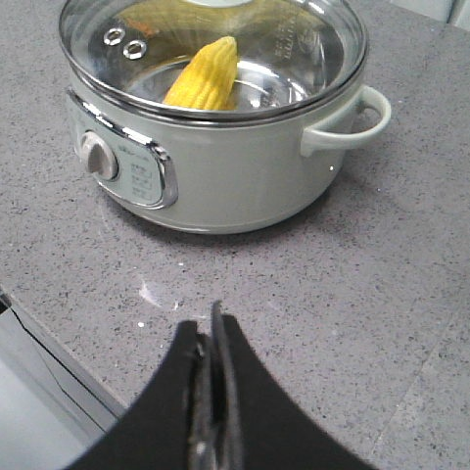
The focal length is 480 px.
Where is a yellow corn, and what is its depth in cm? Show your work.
Position in the image: (204, 85)
Endpoints: (186, 66), (233, 81)
Size in pixels = sqrt((233 - 186)**2 + (81 - 66)**2) = 49 px
True size ~ 4.4 cm
Depth = focal length * true size / size in pixels = 480 * 4.4 / 49 = 43.1 cm
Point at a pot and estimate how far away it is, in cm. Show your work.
Position in the image: (232, 170)
Endpoints: (70, 117), (389, 117)
Size in pixels = 389 - 70 = 319 px
True size ~ 23.7 cm
Depth = focal length * true size / size in pixels = 480 * 23.7 / 319 = 35.7 cm
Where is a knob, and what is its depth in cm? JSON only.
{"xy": [97, 157], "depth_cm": 36.3}
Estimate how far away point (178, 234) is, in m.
0.426
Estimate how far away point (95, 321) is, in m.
0.372
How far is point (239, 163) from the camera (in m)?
0.336
